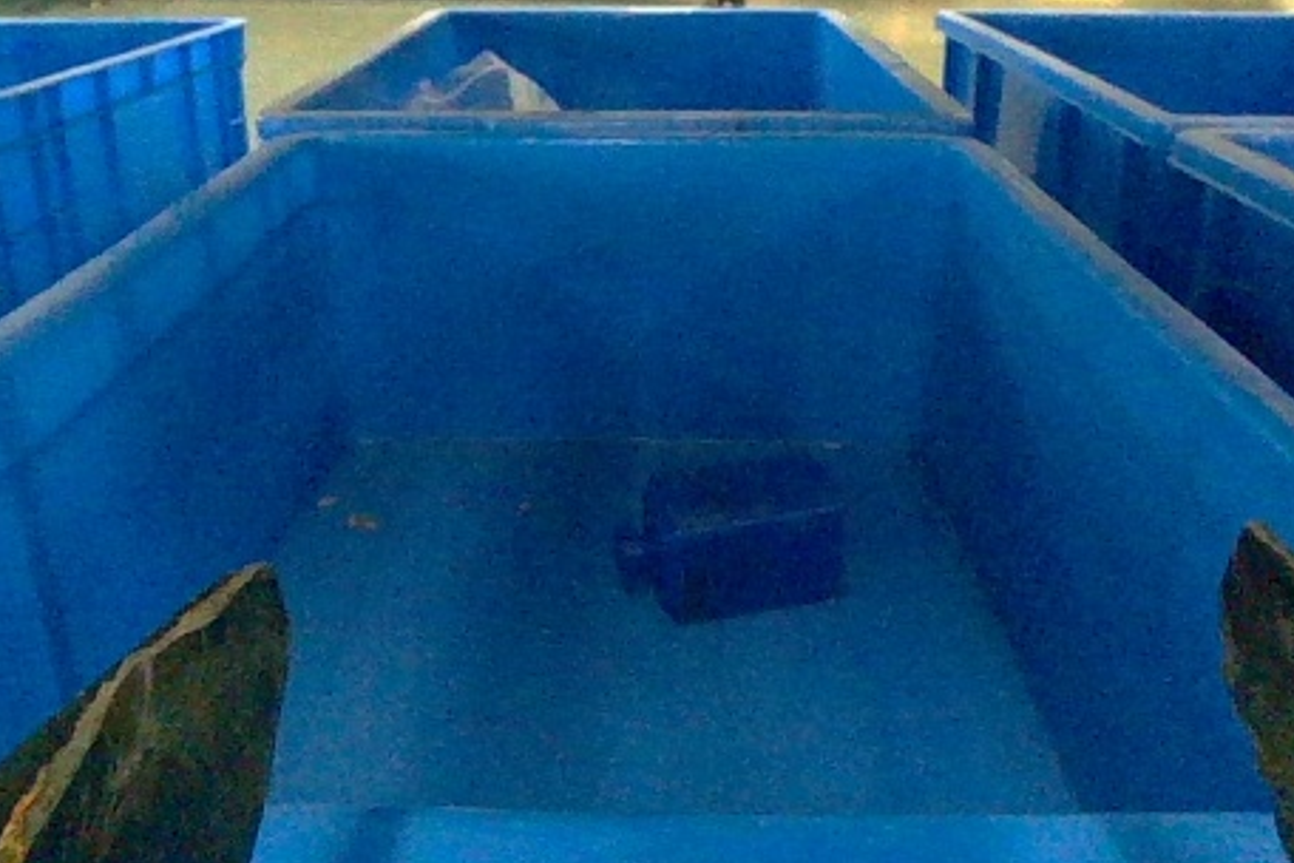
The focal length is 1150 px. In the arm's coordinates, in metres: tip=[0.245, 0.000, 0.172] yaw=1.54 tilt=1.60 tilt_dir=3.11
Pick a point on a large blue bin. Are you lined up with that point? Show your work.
Large blue bin: at (63, 415)
Where the gripper would land if lowered straight down: below the image
Gap right in the image ≈ -0.166 m
Gap up in the image ≈ 0.185 m
Image right, in the arm's axes = (cos(yaw), sin(yaw)) = (cos(1.54), sin(1.54)) = (0.031, 1.000)
Image up, in the arm's axes = (-sin(yaw), cos(yaw)) = (-1.000, 0.031)
Move = gap right × image right + gap up × image up = -0.166 × (0.031, 1.000) + 0.185 × (-1.000, 0.031) = (-0.190, -0.160) m
Target = tip + move = (0.245, 0.000) + (-0.190, -0.160) = (0.055, -0.160) m
Distance to move = √((-0.190)² + (-0.160)²) = 0.248 m
Lined up (within 0.02 m)? 0.248 ≥ 0.02, so no
